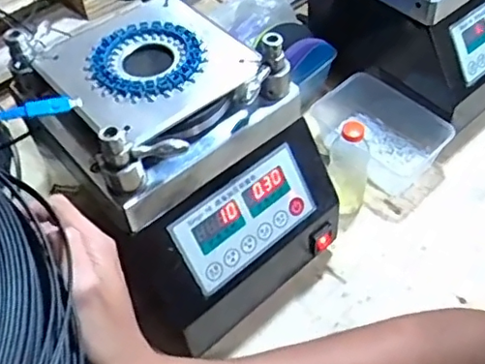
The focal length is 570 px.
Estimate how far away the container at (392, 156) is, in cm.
80.7
